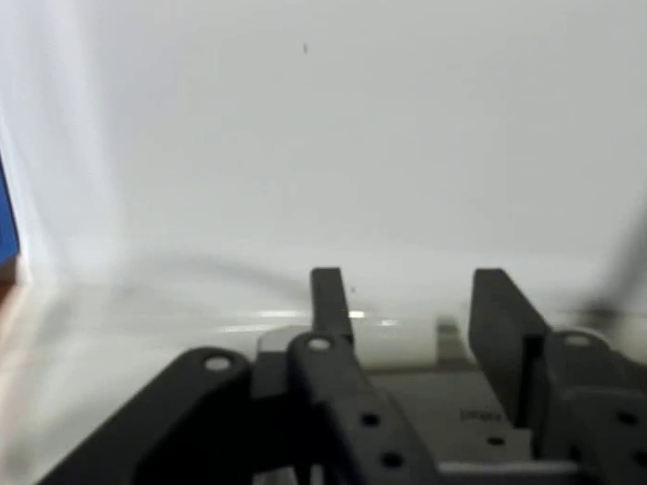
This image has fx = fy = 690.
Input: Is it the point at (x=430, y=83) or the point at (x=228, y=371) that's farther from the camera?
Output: Of the two, the point at (x=430, y=83) and the point at (x=228, y=371), the farther is the point at (x=430, y=83).
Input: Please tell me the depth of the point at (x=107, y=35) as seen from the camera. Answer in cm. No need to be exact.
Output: The point at (x=107, y=35) sits 25 centimetres from the camera.
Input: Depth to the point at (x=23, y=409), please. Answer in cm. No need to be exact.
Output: Measured from the camera, the point at (x=23, y=409) is 26 centimetres away.
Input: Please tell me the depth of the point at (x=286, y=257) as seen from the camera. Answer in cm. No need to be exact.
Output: The camera is separated from the point at (x=286, y=257) by 28 centimetres.
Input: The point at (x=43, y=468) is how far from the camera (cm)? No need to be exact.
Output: The distance between the lens and the point at (x=43, y=468) is 25 centimetres.
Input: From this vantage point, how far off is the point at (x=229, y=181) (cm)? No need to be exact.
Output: Relative to the camera, the point at (x=229, y=181) sits at a depth of 27 centimetres.
